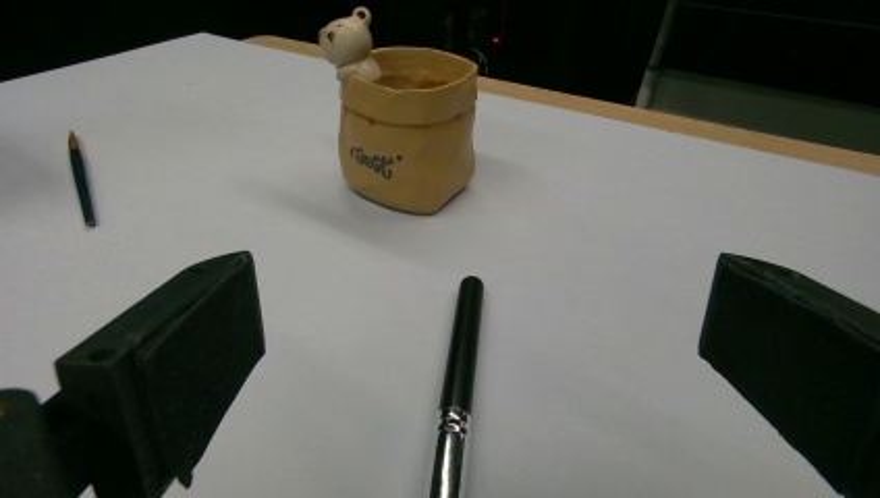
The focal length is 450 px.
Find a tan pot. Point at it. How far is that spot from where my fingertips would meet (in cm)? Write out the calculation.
Where the fingertips would meet: pixel (474, 275), depth ≈ 11.2 cm
Tan pot: pixel (409, 135), depth ≈ 23.9 cm
Forward = object depth - fingertip depth = 23.9 - 11.2 = 12.7 cm
Right of the fingertips ≈ -2.4 cm
Down from the fingertips ≈ -6.6 cm
Straight-line distance = √(forward² + right² + down²) = √(12.7² + (-2.4)² + (-6.6)²) = 14.5 cm
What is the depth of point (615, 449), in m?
0.158
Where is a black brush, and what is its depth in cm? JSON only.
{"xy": [463, 360], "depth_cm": 17.5}
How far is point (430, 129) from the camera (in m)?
0.238
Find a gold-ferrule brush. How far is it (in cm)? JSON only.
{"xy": [81, 181], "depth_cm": 29.4}
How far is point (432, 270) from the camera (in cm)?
23.3
